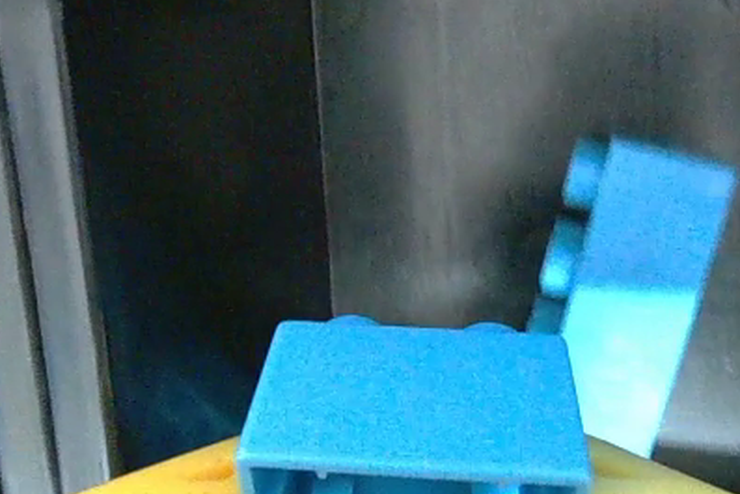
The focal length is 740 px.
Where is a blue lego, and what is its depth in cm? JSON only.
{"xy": [414, 468], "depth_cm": 6.7}
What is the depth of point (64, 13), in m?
0.086
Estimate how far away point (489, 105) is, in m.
0.148
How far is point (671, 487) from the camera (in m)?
0.076
